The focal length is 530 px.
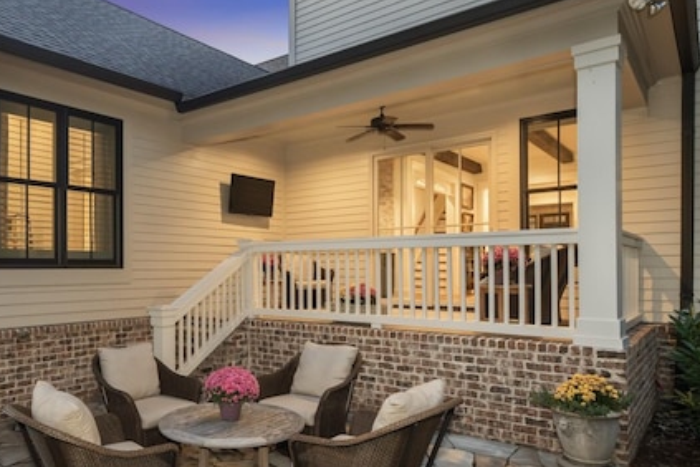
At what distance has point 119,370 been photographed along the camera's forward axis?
195 inches

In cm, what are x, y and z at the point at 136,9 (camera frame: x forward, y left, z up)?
(1061, 414, 432)

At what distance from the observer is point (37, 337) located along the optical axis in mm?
6024

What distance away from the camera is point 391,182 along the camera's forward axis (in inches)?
338

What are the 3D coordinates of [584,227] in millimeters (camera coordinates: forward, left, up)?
(4724, -2066, 42)

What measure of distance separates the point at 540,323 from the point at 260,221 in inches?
212

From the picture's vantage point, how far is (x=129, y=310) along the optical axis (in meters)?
7.01

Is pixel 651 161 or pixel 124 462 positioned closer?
pixel 124 462

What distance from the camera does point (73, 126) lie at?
21.9 ft

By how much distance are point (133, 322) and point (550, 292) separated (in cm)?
519

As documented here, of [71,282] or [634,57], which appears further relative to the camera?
[71,282]

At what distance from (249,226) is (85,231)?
275cm

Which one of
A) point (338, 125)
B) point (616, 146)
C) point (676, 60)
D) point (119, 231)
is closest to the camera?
point (616, 146)

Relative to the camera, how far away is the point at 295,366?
5437mm

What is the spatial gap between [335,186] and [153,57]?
11.9 feet

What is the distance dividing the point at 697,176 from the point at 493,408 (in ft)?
11.8

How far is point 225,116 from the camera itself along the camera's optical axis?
7.56 m

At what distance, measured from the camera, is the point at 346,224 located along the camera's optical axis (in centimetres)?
883

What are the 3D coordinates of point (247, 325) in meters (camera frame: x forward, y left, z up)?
(7.23, 1.40, -1.27)

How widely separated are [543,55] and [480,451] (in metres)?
3.68

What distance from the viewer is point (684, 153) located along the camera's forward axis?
20.2ft

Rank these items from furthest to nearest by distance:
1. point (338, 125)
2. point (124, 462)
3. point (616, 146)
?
point (338, 125)
point (616, 146)
point (124, 462)

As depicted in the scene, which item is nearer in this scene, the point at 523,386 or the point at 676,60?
the point at 523,386
